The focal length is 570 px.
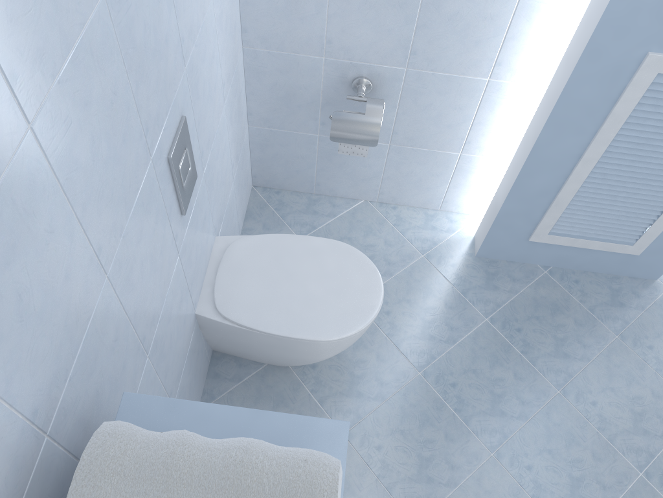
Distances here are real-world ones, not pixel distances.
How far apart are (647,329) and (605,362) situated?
231 mm

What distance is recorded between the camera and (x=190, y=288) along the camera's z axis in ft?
4.88

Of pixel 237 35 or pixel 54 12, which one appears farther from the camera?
pixel 237 35

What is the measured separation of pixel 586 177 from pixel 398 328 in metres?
0.78

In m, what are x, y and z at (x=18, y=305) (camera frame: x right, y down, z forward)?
(-0.36, 0.06, 0.67)

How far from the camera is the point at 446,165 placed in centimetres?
209

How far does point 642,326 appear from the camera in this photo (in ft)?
6.84

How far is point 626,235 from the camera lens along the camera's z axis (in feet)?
6.51

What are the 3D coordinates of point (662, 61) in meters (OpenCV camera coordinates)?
(0.81, -0.46, 1.40)

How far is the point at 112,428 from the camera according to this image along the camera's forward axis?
0.74 meters

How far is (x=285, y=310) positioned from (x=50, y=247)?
915 mm

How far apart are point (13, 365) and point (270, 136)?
59.0 inches

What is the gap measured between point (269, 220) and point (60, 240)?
1.48 meters

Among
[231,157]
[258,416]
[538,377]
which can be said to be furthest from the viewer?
[538,377]

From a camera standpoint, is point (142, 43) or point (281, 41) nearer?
point (142, 43)

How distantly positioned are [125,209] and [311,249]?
2.63 ft

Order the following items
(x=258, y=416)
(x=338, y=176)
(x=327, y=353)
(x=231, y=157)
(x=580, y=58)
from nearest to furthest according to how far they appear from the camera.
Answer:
(x=258, y=416) < (x=580, y=58) < (x=327, y=353) < (x=231, y=157) < (x=338, y=176)

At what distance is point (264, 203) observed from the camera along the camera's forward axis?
2.27 metres

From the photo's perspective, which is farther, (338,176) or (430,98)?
(338,176)

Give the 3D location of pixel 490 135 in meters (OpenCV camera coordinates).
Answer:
(0.54, -0.38, 1.94)

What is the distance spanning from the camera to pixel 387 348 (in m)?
1.97

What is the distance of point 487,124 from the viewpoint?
1.90 meters

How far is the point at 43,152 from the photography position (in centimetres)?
68
